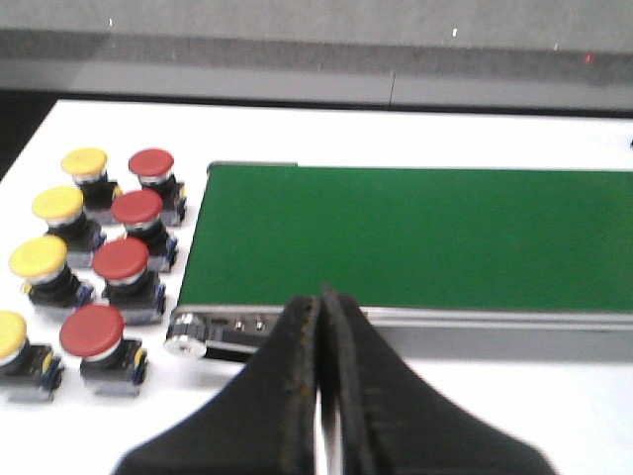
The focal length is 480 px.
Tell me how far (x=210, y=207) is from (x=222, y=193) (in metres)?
0.017

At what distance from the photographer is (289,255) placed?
1.170 ft

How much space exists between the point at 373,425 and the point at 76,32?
23.56 inches

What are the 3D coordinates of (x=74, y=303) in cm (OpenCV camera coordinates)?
(-18.7, 6.8, 37.8)

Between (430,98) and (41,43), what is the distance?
1.499 ft

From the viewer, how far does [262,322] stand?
12.87 inches

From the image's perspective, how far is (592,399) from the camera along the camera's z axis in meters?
0.353

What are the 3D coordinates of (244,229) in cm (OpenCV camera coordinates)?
(-5.6, 1.0, 37.4)

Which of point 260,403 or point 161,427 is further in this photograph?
point 161,427

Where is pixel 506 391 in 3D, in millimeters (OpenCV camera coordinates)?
(138, 128, 357)

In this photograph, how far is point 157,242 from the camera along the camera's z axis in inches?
15.91

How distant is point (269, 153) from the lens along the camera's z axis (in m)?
0.541

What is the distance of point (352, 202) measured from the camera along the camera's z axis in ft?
1.297

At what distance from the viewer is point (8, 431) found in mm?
333

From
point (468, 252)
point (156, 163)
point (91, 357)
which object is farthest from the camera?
point (156, 163)

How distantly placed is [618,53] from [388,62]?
248mm

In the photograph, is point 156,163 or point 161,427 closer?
point 161,427

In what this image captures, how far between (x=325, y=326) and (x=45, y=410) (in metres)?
0.320

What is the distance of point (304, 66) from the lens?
561 mm

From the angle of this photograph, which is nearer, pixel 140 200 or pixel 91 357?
pixel 91 357

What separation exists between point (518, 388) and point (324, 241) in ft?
0.583

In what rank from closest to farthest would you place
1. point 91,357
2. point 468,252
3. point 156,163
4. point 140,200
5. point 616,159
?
point 91,357 < point 468,252 < point 140,200 < point 156,163 < point 616,159

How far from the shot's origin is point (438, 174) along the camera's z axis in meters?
0.420
